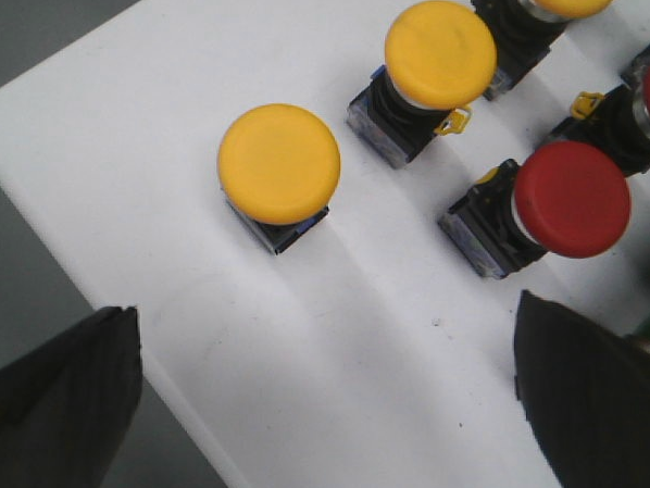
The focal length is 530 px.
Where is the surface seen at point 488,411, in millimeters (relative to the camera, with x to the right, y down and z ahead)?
(70, 71, 233)

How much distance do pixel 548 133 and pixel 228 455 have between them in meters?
0.203

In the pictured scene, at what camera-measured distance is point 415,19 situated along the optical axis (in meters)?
0.175

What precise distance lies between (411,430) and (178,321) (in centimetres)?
10.7

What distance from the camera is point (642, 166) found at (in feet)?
0.714

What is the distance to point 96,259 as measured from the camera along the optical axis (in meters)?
0.223

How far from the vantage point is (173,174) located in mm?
232

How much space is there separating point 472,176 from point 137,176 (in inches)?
5.94

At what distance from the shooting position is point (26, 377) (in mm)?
70

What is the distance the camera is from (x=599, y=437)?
7.8 centimetres

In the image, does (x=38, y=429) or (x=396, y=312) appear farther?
(x=396, y=312)

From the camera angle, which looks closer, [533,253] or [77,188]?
[533,253]

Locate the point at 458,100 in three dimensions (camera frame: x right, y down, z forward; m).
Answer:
(0.044, -0.047, 0.174)

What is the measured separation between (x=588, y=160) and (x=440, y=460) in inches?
5.30

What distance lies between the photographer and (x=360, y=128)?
238 millimetres

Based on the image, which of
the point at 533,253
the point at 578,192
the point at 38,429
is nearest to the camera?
the point at 38,429

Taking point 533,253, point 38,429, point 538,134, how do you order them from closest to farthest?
1. point 38,429
2. point 533,253
3. point 538,134

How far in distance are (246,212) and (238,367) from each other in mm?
88

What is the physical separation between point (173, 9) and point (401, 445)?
217 millimetres

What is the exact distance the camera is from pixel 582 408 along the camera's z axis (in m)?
0.083

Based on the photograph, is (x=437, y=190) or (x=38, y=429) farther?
(x=437, y=190)

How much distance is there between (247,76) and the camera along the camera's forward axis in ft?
0.793

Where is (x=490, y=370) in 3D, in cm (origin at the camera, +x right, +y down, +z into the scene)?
(7.2, 5.5, 23.6)
